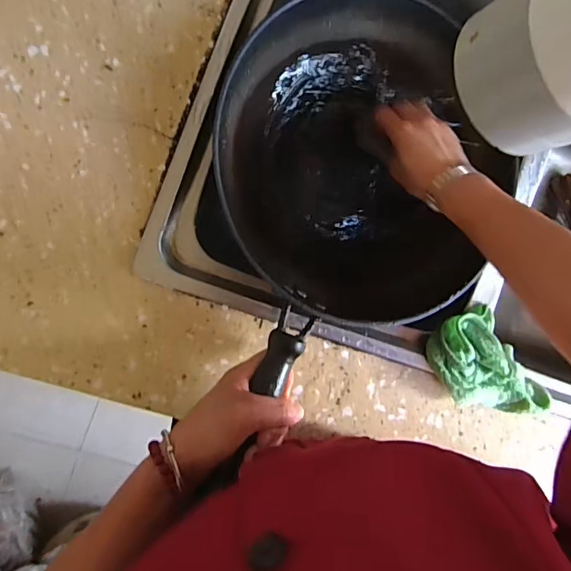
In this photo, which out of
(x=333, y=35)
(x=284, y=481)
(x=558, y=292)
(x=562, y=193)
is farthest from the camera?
(x=562, y=193)

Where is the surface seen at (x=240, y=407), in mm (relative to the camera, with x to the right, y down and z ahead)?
(-33, 93, 386)

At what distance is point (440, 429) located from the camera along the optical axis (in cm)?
51.2

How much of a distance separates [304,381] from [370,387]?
7.1 cm

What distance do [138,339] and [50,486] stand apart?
46.31 inches

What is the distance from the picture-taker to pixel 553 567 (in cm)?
19.7

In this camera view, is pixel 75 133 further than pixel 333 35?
No

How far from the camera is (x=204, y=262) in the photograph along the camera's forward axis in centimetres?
46.0

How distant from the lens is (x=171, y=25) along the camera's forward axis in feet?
1.325

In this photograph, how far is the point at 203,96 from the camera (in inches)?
16.36

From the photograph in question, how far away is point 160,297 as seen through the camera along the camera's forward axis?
17.78 inches

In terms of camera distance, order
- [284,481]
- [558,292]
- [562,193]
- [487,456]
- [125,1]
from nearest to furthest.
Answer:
[284,481] < [558,292] < [125,1] < [487,456] < [562,193]

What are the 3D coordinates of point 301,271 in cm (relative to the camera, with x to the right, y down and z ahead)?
(2.0, -1.8, 50.8)

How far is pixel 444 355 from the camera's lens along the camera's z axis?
1.570ft

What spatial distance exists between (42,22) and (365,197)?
0.369m

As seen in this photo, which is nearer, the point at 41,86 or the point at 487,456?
the point at 41,86

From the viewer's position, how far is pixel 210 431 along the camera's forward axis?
0.384 m

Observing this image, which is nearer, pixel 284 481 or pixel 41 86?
pixel 284 481

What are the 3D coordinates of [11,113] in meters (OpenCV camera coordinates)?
(-0.241, -0.155, 0.408)

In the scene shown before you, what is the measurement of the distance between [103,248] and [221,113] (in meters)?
0.165

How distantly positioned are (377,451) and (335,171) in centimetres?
32.9

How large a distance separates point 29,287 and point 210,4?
1.009 feet

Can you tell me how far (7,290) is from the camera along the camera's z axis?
437 mm
